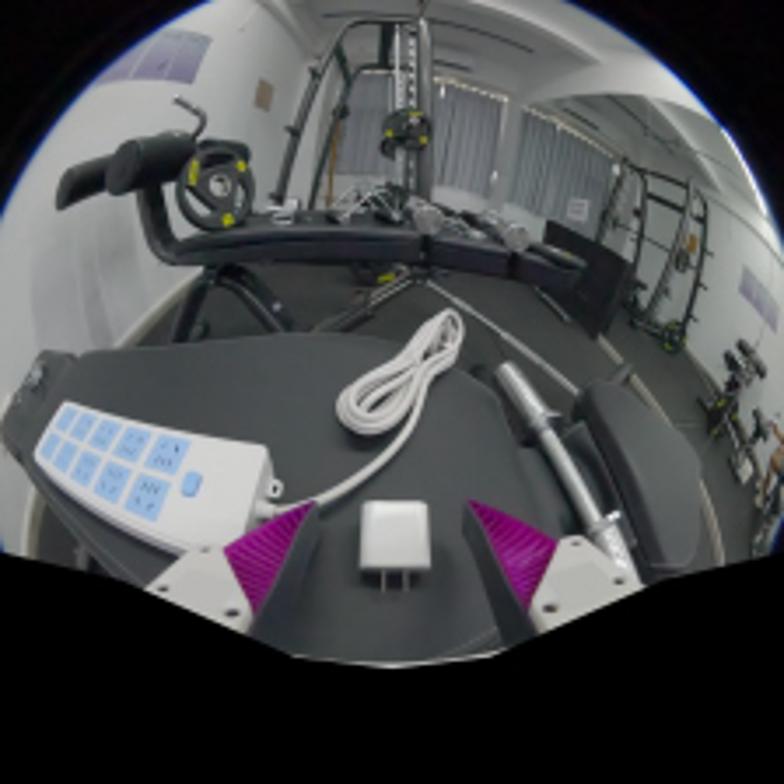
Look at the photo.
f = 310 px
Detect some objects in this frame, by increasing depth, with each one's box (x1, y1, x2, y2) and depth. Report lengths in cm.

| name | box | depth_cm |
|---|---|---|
| white power adapter | [360, 500, 430, 592] | 17.2 |
| black weight plate | [175, 147, 256, 231] | 52.6 |
| black weight bench | [56, 133, 584, 343] | 64.4 |

